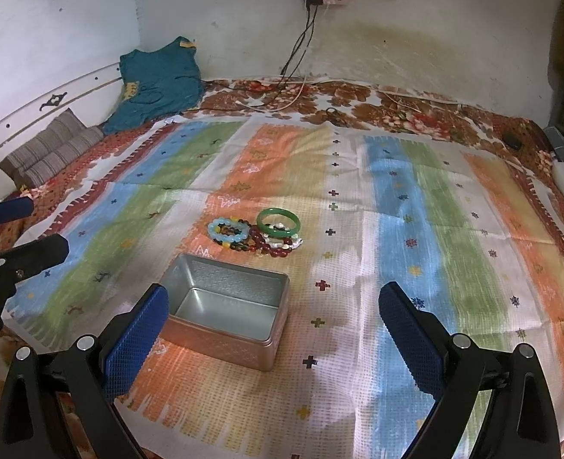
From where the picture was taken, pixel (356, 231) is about 42.4 cm away.
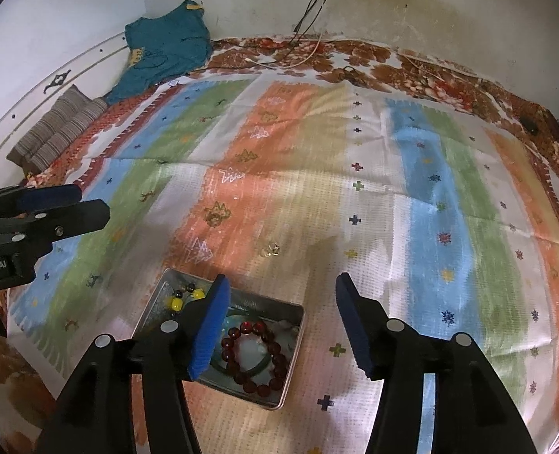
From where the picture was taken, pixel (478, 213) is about 30.9 cm away.
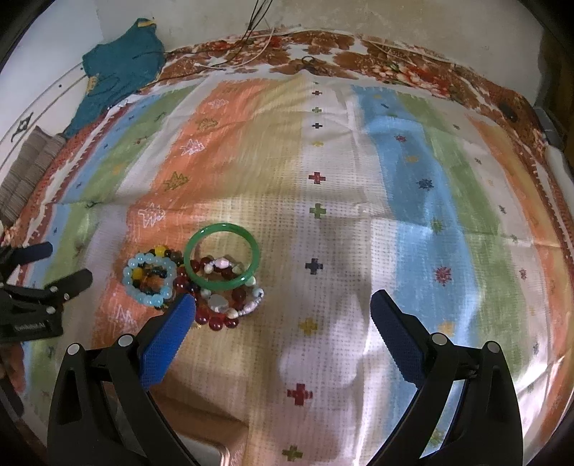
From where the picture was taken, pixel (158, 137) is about 32.4 cm away.
